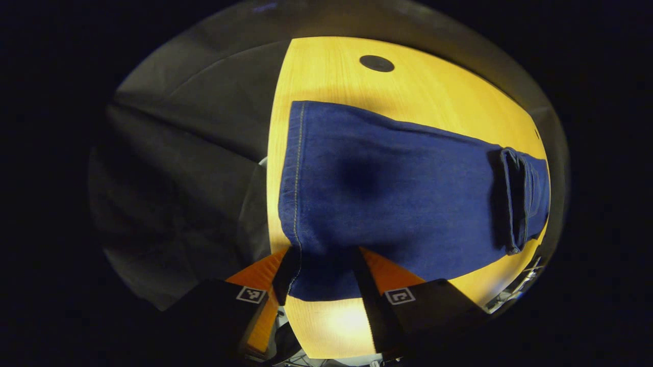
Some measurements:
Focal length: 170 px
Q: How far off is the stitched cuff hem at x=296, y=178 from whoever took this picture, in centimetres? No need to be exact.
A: Approximately 15 centimetres.
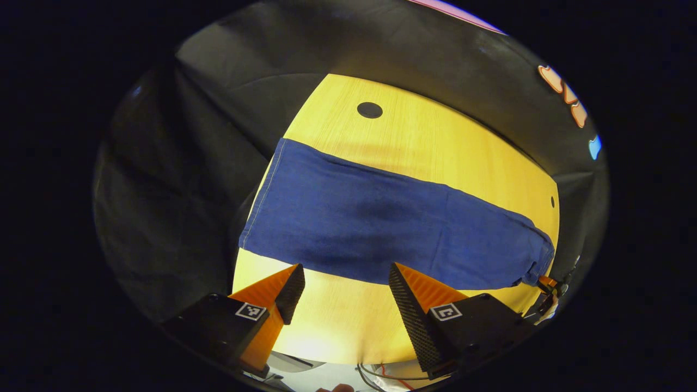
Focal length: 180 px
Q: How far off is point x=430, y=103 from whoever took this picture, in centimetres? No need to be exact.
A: Approximately 27 centimetres.
